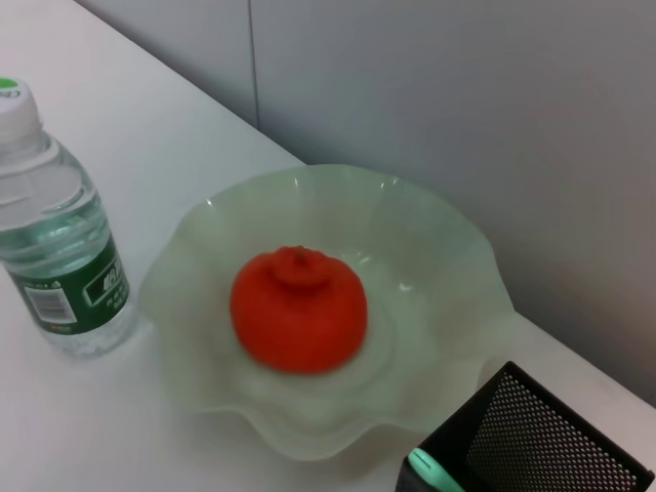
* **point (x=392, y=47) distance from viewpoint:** 424 mm.
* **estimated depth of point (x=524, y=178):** 408 mm.
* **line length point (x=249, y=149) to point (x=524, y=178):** 243 mm.
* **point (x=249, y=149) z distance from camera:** 541 mm.
